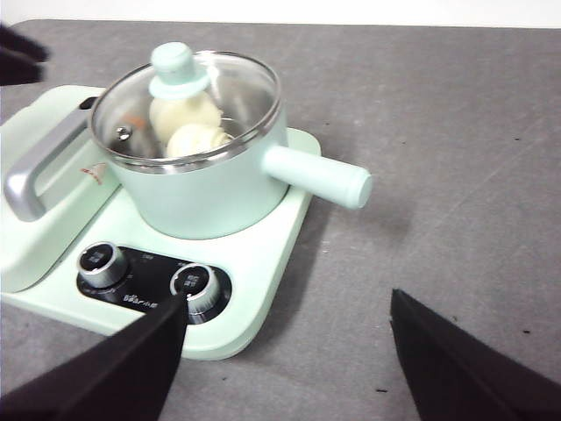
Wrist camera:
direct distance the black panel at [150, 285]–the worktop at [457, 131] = 15 inches
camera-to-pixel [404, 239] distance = 15 inches
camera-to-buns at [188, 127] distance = 14 inches
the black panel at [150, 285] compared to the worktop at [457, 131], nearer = The black panel
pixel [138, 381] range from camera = 4 inches
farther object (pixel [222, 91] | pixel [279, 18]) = Pixel [279, 18]
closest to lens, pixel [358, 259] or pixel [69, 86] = Pixel [358, 259]
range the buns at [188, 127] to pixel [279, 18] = 20 inches
